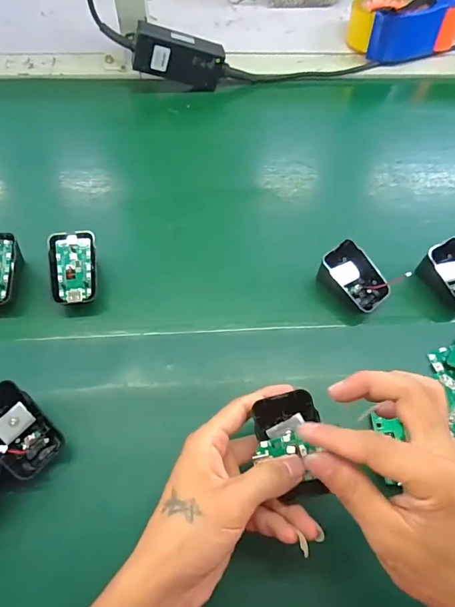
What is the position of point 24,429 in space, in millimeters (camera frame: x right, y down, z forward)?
(-160, 99, 330)

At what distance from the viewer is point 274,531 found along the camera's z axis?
0.875 feet

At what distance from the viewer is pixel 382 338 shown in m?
0.406

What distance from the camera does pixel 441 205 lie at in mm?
503

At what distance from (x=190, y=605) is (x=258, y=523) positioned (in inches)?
2.44

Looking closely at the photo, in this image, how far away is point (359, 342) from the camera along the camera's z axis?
400mm

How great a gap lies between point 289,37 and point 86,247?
1.659ft

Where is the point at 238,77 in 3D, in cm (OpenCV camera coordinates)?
(1.5, -31.4, 58.0)

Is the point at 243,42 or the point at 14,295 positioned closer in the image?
the point at 14,295

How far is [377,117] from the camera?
68.5cm

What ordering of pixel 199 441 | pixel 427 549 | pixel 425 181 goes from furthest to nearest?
pixel 425 181 → pixel 199 441 → pixel 427 549

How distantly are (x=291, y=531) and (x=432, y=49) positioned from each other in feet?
2.251

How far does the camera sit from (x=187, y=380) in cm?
36.8

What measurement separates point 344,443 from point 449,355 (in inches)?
8.05

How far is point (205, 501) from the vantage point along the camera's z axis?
0.806 ft

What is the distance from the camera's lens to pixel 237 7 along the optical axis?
0.703m

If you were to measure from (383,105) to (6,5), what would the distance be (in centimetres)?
64.1

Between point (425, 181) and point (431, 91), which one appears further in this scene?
point (431, 91)

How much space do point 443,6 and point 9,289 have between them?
67.1 cm

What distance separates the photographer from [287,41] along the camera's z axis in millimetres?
660

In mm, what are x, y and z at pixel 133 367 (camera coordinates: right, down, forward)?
(-83, 57, 372)

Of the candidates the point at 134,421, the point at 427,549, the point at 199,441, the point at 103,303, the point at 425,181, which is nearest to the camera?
the point at 427,549
